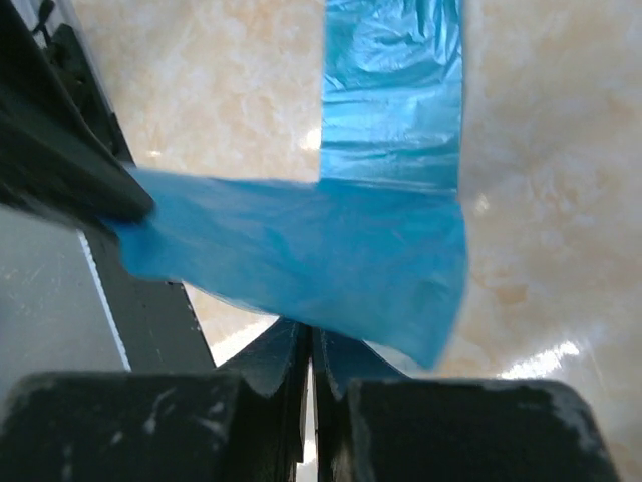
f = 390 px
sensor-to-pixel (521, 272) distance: 0.27 m
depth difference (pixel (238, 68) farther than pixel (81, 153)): 0.28 m
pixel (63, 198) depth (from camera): 0.09 m
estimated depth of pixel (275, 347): 0.09 m
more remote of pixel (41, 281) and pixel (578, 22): Pixel (41, 281)
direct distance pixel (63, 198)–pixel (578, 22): 0.31 m
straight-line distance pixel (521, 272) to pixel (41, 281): 0.58 m
